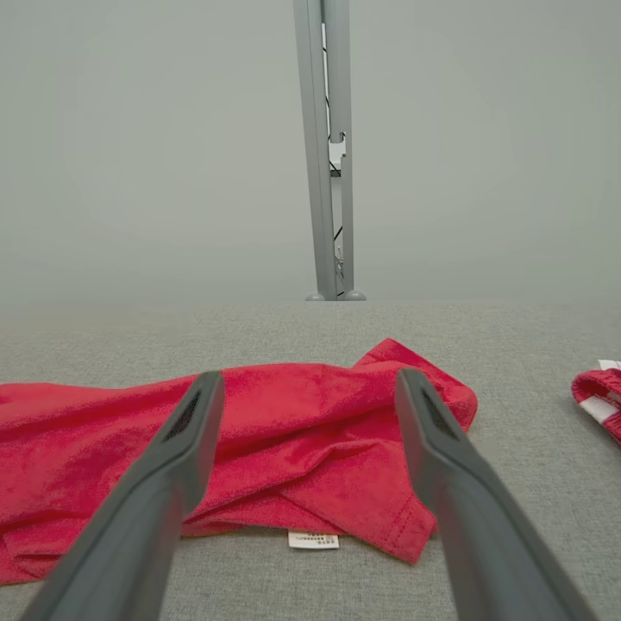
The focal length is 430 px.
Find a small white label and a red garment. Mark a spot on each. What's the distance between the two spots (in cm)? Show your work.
Small white label: at (314, 539), depth ≈ 21.5 cm
Red garment: at (97, 466), depth ≈ 22.7 cm
Difference across the image ≈ 12.0 cm
Depth difference = 22.7 − 21.5 = 1.2 cm
Straight-line distance = √(difference across the image² + depth difference²) = √(12.0² + 1.2²) = 12.1 cm
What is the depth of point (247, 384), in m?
0.26
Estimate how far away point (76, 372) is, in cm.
36.9
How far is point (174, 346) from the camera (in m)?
0.40
